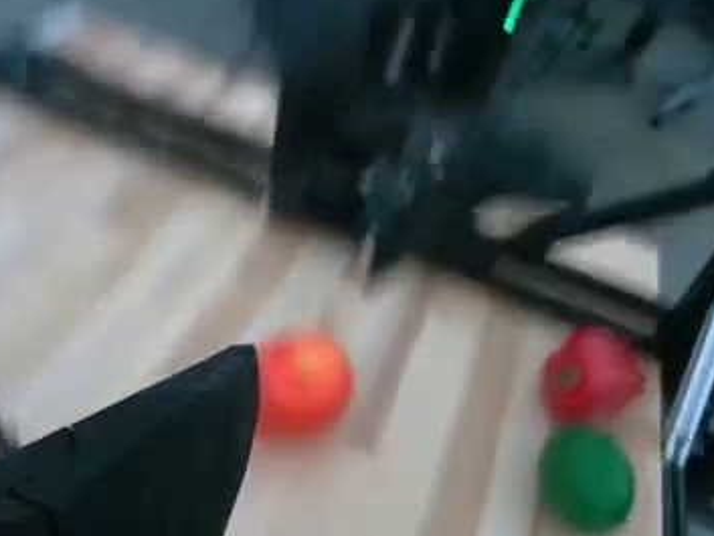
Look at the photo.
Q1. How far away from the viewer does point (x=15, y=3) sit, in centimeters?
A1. approx. 248 cm

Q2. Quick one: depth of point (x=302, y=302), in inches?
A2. approx. 23 in

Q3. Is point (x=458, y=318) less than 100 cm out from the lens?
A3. yes

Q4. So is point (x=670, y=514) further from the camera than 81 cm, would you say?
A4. no

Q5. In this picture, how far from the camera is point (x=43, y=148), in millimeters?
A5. approx. 655 mm

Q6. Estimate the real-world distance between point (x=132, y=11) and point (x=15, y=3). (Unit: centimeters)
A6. approx. 39 cm

